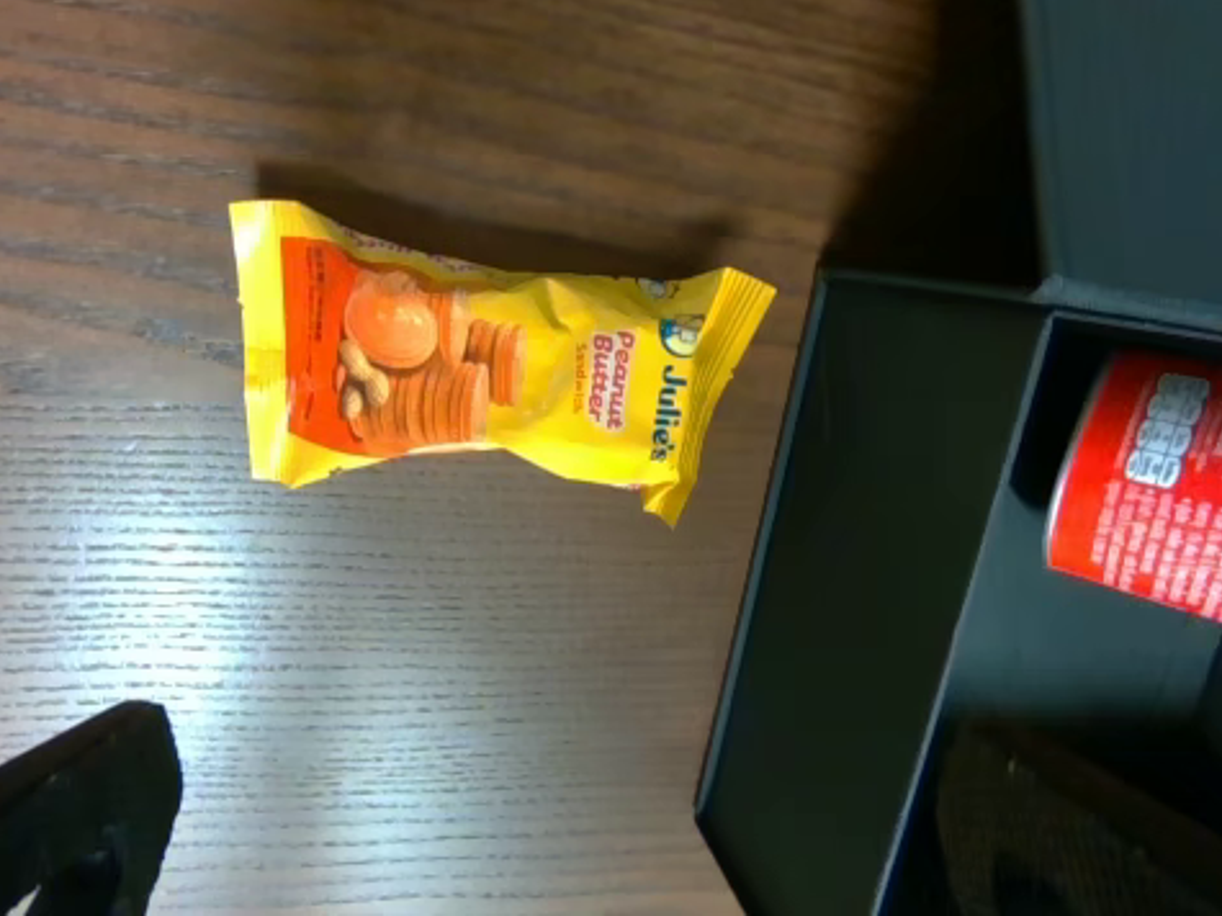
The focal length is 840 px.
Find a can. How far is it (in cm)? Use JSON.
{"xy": [1207, 518], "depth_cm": 20.5}
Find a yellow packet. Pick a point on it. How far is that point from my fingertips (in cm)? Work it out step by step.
Where the fingertips would meet: pixel (543, 749), depth: about 9.5 cm
Yellow packet: pixel (420, 351), depth: about 18.4 cm
Forward = object depth - fingertip depth = 18.4 - 9.5 = 8.9 cm
Right of the fingertips: about -2.8 cm
Down from the fingertips: about -5.6 cm
Straight-line distance = sqrt(forward^2 + right^2 + down^2) = sqrt(8.9^2 + (-2.8)^2 + (-5.6)^2) = 10.9 cm
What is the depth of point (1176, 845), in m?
0.063
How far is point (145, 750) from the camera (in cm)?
8.9
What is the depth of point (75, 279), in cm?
19.1
